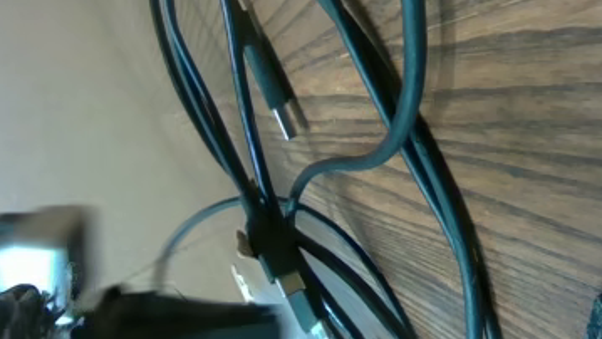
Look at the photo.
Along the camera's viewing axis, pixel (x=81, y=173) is 97 cm out.
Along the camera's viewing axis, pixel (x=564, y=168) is 9 cm out.
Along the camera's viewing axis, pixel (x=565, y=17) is 7 cm out.
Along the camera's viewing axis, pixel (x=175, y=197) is 102 cm out.
